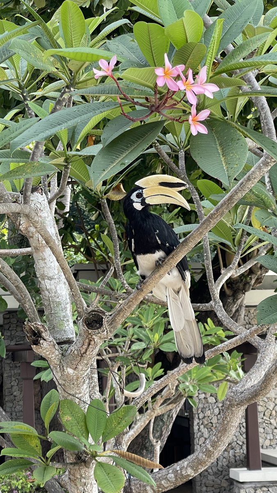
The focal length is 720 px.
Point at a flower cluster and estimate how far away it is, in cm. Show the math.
Location: (173, 86)
Edge pixels: (93, 69), (211, 97)
Apparent size = sqrt((211 - 93)**2 + (97 - 69)**2) = 121 px
Physical size ~ 28.5 cm
Distance = focal length * physical size / apparent size = 720 * 28.5 / 121 = 169.6 cm
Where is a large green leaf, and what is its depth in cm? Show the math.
Location: (60, 122)
Edge pixels: (0, 145), (117, 102)
Apparent size = sqrt((117 - 0)**2 + (145 - 102)**2) = 125 px
Physical size ~ 30.6 cm
Distance = focal length * physical size / apparent size = 720 * 30.6 / 125 = 176.3 cm
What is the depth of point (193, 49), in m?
1.692
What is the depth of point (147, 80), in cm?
167.8
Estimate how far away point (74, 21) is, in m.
1.814
